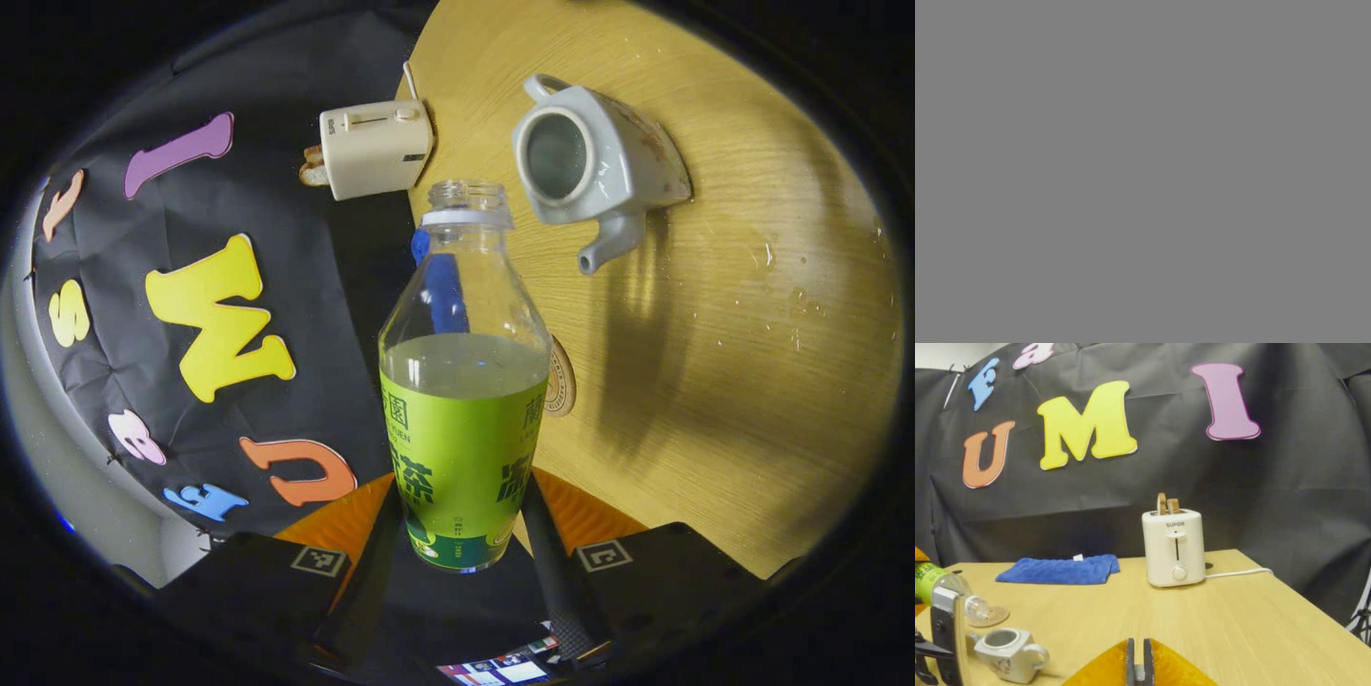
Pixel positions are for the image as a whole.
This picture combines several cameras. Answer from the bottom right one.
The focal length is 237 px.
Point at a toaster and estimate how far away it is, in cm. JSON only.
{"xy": [1174, 547], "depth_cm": 46.7}
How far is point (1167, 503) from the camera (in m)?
0.56
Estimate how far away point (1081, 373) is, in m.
0.66
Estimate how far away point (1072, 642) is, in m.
0.30
